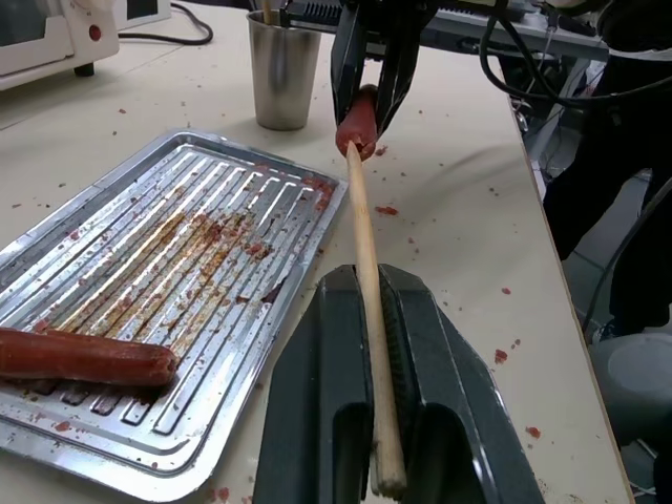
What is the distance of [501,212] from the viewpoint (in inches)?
12.09

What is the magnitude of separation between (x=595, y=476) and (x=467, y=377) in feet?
0.476

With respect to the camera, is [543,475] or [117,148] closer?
[543,475]

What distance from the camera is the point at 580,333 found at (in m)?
0.222

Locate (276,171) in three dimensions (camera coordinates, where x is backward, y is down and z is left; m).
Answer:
(-0.303, -0.060, 0.042)

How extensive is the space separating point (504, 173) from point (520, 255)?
11.7cm

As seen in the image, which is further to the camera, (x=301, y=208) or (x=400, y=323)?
(x=301, y=208)

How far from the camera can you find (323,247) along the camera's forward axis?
0.247 metres

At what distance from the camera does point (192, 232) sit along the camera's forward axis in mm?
239

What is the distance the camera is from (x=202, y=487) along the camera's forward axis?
0.462 feet

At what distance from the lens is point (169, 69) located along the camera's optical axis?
455 millimetres

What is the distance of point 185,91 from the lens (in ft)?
1.350

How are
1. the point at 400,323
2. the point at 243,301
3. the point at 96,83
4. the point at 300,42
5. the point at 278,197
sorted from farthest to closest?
the point at 96,83 > the point at 300,42 > the point at 278,197 > the point at 243,301 > the point at 400,323

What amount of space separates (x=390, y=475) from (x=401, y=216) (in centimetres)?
23.2

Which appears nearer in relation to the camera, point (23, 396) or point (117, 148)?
point (23, 396)

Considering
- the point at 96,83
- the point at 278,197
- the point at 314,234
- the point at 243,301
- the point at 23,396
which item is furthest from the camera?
the point at 96,83

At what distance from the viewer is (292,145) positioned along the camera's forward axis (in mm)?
348

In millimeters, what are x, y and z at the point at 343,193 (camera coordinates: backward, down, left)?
(-285, -41, -7)

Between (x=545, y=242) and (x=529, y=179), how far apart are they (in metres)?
0.096

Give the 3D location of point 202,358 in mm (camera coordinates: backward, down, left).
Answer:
(-178, 45, 57)

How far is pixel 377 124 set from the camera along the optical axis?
18.2cm

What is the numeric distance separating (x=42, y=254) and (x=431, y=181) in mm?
263

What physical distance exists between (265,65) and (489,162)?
21.2 centimetres
